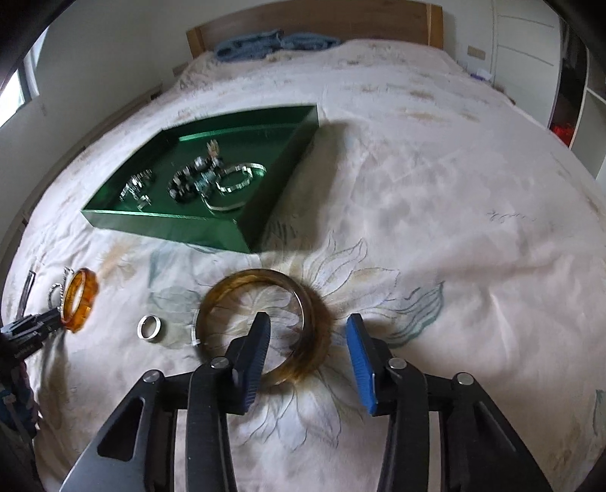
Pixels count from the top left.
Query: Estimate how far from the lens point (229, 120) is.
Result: The depth is 11.7 in.
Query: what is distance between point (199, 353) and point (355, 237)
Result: Just about 5.0 in.
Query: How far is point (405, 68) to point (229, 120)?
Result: Just about 29.3 in.
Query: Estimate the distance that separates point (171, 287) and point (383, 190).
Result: Looks like 7.3 in.
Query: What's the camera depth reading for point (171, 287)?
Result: Depth: 6.0 in.
